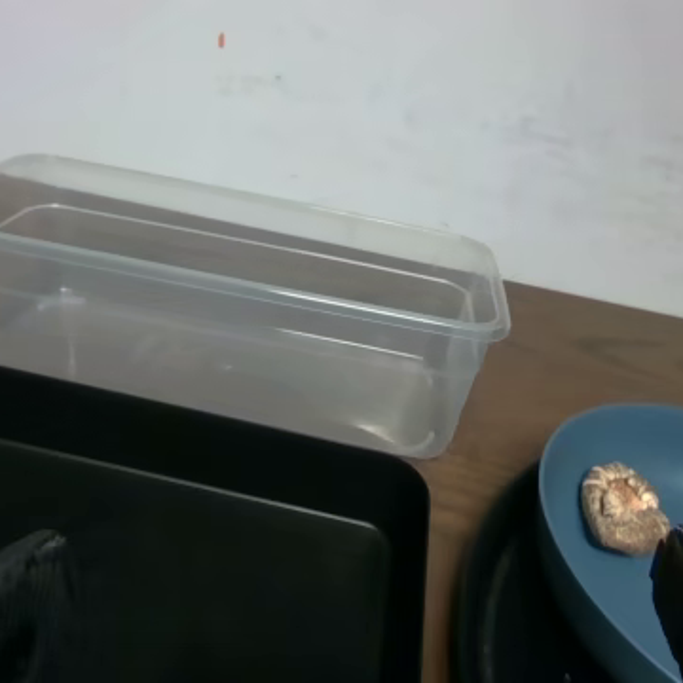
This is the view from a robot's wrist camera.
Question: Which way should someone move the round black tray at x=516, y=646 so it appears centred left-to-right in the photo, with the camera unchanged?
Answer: left

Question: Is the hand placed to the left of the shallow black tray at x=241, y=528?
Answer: nope

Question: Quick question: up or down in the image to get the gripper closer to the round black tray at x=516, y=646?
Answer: down

